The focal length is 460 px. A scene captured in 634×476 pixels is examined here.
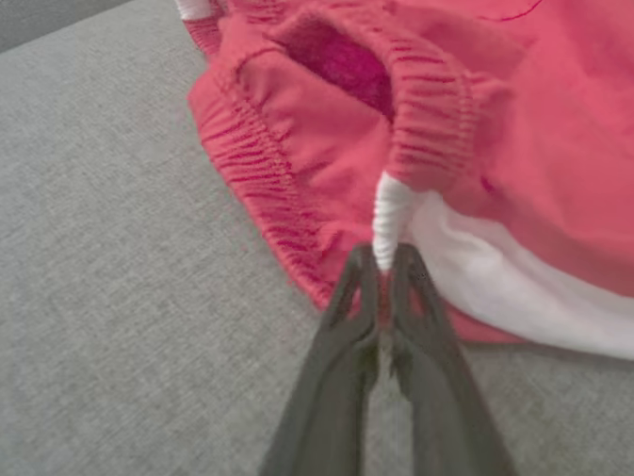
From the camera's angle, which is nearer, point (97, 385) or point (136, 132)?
point (97, 385)

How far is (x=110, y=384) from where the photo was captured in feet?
0.394

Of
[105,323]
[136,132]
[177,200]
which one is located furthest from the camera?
[136,132]

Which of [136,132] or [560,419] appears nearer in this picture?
[560,419]

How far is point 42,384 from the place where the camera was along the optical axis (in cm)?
12.2

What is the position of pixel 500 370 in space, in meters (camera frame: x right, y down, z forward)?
(0.047, 0.034, 0.113)

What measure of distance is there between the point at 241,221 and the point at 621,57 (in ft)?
0.469

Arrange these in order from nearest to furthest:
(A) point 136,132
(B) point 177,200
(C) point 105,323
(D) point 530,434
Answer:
(D) point 530,434
(C) point 105,323
(B) point 177,200
(A) point 136,132

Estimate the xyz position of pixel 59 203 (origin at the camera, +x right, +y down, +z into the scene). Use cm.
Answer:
(-8.1, -1.1, 15.7)

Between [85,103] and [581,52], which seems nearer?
[581,52]

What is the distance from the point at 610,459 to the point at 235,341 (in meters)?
0.096

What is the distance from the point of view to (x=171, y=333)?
0.126m

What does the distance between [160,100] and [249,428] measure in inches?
5.17

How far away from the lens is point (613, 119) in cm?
14.4

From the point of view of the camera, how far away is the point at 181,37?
217 millimetres

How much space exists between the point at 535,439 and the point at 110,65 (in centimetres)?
21.2

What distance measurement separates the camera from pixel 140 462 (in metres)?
0.109

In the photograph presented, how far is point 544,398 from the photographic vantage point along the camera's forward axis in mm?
109

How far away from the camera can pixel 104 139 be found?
6.90 inches

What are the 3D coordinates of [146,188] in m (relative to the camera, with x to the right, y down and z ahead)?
(-0.055, -0.016, 0.158)

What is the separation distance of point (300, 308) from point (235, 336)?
0.059ft

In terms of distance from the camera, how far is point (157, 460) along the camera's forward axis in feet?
0.359
